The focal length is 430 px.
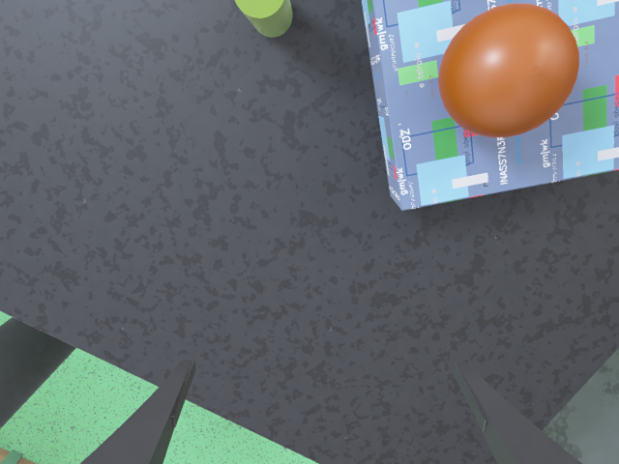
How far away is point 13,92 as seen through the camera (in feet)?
1.028

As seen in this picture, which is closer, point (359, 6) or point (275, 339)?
point (359, 6)

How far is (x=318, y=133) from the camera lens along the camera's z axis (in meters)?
0.322

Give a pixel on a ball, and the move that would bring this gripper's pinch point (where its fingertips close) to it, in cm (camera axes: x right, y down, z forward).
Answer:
[509, 70], offset (8.7, -12.7, 3.7)

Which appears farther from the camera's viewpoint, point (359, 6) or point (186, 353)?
point (186, 353)

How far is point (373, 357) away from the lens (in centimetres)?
37.9

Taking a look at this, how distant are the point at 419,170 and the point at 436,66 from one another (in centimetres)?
6.4

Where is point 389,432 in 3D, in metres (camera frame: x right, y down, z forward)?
(0.074, 0.186, 0.403)

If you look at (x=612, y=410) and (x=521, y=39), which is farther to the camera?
(x=612, y=410)

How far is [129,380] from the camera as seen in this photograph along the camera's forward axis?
3.787 feet

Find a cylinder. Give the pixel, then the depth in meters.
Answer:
[268,15], 0.228 meters

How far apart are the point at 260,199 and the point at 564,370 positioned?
0.300 m

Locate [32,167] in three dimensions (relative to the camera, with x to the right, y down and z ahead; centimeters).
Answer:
(-21.8, -5.0, 33.0)

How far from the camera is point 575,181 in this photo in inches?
13.07

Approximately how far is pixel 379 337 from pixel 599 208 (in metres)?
0.198

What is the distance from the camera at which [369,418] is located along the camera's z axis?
39.8cm

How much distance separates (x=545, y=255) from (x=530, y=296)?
0.036 m

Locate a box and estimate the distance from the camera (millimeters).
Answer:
[465,158], 280 millimeters

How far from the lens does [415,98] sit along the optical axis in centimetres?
26.9

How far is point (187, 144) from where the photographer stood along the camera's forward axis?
324 mm
